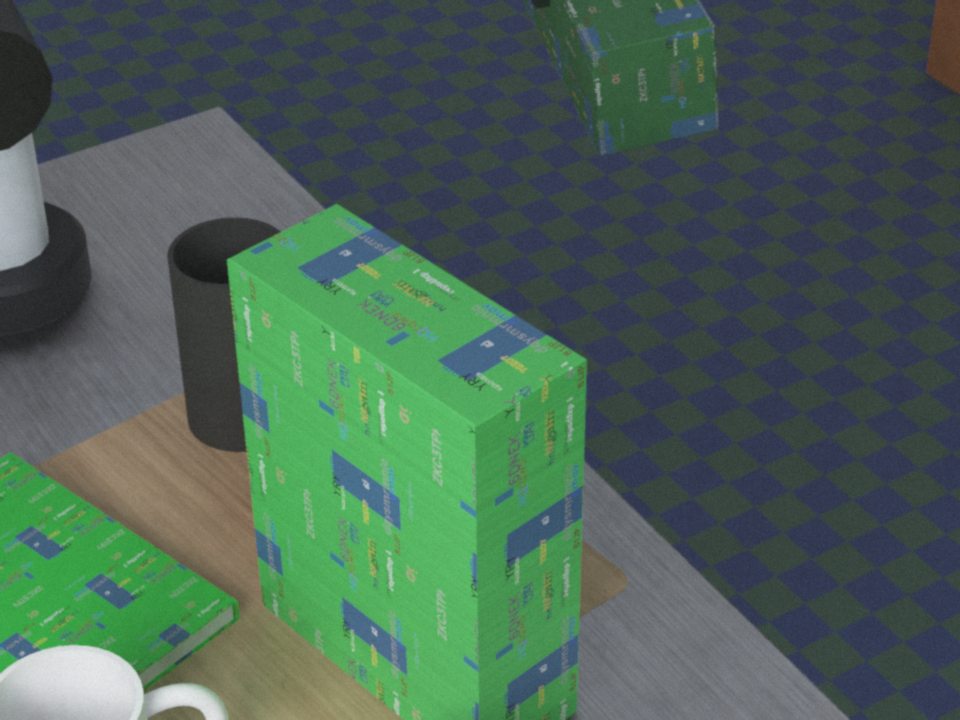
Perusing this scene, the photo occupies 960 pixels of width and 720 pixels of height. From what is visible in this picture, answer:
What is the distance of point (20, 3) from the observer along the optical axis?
3.435m

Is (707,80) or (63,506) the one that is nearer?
(63,506)

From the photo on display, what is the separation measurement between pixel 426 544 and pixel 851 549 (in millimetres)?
1546

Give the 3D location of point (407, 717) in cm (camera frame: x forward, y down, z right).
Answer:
(101.5, 17.3, -3.5)

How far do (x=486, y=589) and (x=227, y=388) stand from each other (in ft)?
0.940

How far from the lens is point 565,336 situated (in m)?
2.718

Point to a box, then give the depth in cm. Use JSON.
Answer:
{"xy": [411, 473], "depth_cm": 90.8}

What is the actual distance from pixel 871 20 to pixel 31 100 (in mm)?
2381

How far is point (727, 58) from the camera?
327.3 cm

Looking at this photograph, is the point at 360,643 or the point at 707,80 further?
the point at 707,80

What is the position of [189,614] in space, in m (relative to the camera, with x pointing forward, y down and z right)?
(1.059, 0.128, -0.146)

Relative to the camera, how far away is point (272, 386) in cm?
96.9

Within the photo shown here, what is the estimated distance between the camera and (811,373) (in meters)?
2.653

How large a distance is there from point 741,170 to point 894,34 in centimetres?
48.0

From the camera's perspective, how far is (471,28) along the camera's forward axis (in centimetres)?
335.6

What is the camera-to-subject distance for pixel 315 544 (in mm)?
1007

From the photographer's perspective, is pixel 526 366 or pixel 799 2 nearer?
pixel 526 366

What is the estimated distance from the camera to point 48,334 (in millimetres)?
1266
